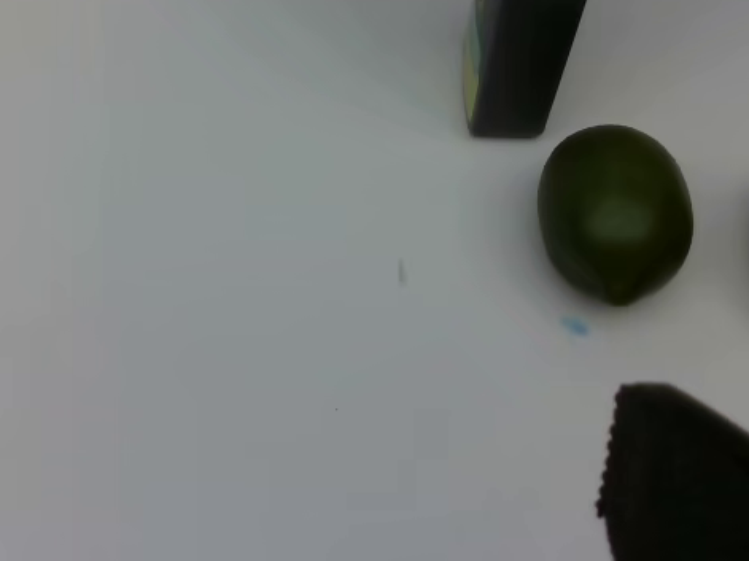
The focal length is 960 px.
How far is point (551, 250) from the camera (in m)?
0.389
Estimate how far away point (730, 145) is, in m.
0.440
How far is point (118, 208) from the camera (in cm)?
43.2
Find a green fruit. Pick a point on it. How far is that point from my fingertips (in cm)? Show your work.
Where the fingertips would meet: at (280, 420), depth: about 12.4 cm
Green fruit: at (614, 196), depth: about 37.1 cm
Forward = object depth - fingertip depth = 37.1 - 12.4 = 24.7 cm
Right of the fingertips: about 13.4 cm
Down from the fingertips: about -2.6 cm
Distance = sqrt(forward^2 + right^2 + down^2) = sqrt(24.7^2 + 13.4^2 + (-2.6)^2) = 28.2 cm
